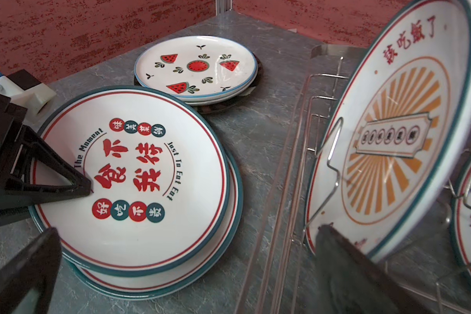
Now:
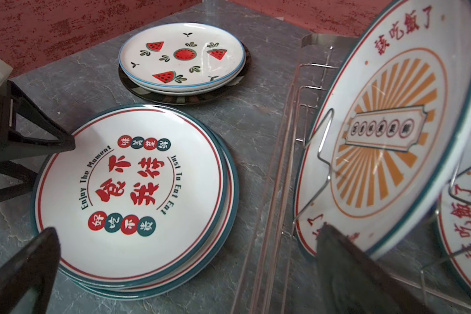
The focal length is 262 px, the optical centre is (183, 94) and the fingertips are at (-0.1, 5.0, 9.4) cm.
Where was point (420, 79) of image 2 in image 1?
[426, 87]
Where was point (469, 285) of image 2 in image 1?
out of view
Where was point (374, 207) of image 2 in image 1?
[382, 213]
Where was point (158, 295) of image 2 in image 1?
[167, 295]
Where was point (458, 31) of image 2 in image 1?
[456, 40]
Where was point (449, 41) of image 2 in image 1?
[451, 50]
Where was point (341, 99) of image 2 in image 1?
[352, 109]
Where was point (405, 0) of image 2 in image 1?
[410, 11]
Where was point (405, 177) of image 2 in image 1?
[411, 182]
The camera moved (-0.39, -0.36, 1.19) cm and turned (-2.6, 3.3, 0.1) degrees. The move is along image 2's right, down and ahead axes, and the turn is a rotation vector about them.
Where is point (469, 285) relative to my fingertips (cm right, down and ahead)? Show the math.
Same point in image 1: out of view, so can't triangulate
Depth ~ 19.2 cm
Right of the camera ~ 21.0 cm
Down from the camera ~ 13.2 cm
Offset = (right, down, depth) - fingertips = (21.0, 13.2, 19.2) - (-0.1, 5.0, 9.4) = (21.1, 8.2, 9.8) cm
Between the fingers? no
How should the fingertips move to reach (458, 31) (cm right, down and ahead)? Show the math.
Same point in image 1: (456, 40)
Lens distortion: small
Corrected for the turn = (456, 40) rotated by (2.6, -3.3, -0.1) degrees = (429, 30)
Disparity in x = 429 - 458 = -29 px
Pixels from centre = 429 - 183 = 246 px
Depth = (focal length * move right - pixels from centre * move ahead) / disparity = (262 * (-0.39) - 246 * 1.19) / (-29) = (-102.18 - 292.74) / (-29) = -394.92 / (-29) = 13.6 cm
Right of the camera ~ 14.3 cm
Down from the camera ~ -3.1 cm
Offset = (right, down, depth) - fingertips = (14.3, -3.1, 13.6) - (-0.1, 5.0, 9.4) = (14.4, -8.1, 4.2) cm
Between the fingers? no
